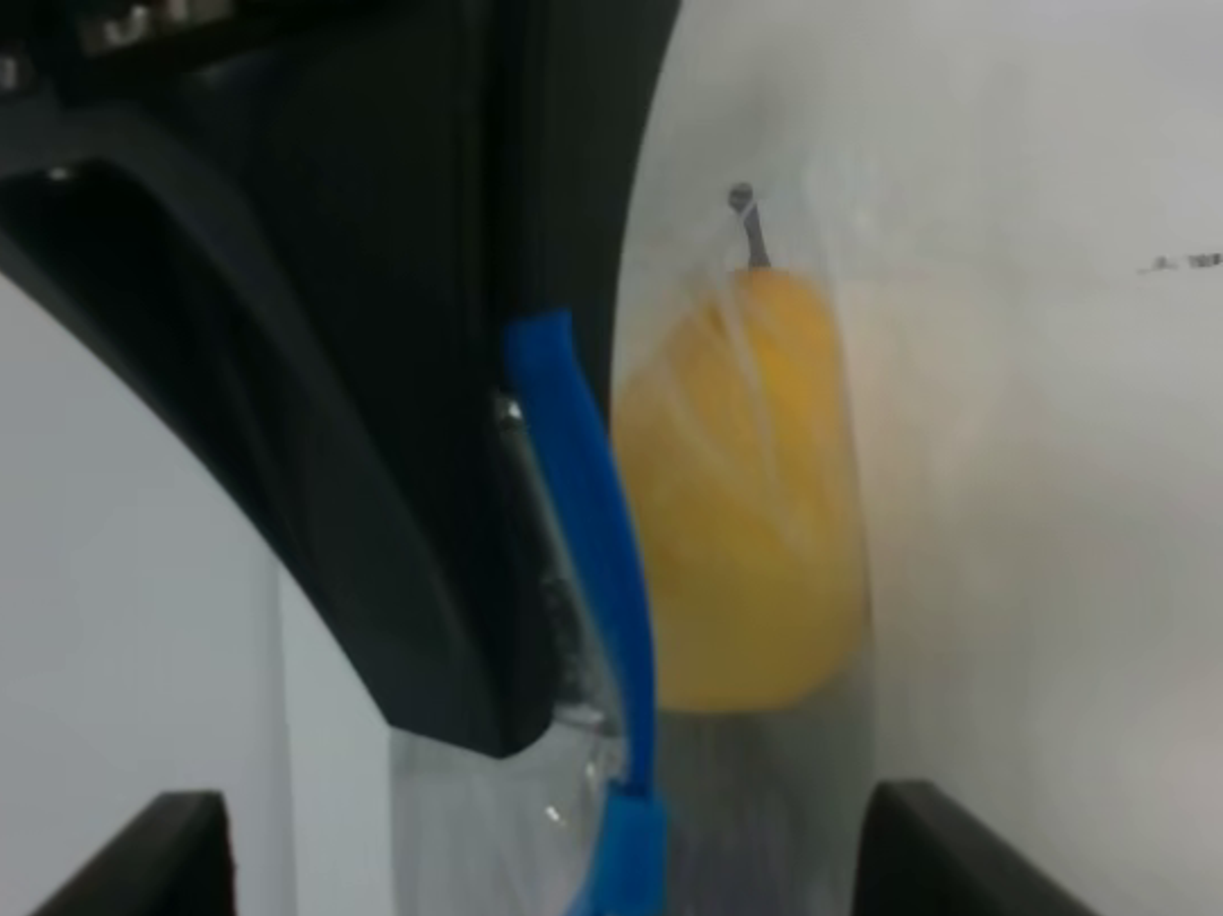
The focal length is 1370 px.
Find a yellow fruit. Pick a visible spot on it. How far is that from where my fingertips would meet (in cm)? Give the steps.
Where the fingertips would meet: pixel (549, 884), depth ≈ 12.4 cm
Yellow fruit: pixel (749, 519), depth ≈ 23.6 cm
Forward = object depth - fingertip depth = 23.6 - 12.4 = 11.2 cm
Right of the fingertips ≈ 3.7 cm
Down from the fingertips ≈ -3.6 cm
Straight-line distance = √(forward² + right² + down²) = √(11.2² + 3.7² + (-3.6)²) = 12.3 cm
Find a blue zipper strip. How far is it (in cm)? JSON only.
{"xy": [593, 566], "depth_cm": 11.8}
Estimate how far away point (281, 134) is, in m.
0.090
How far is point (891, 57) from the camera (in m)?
0.256
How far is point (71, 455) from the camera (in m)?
0.505
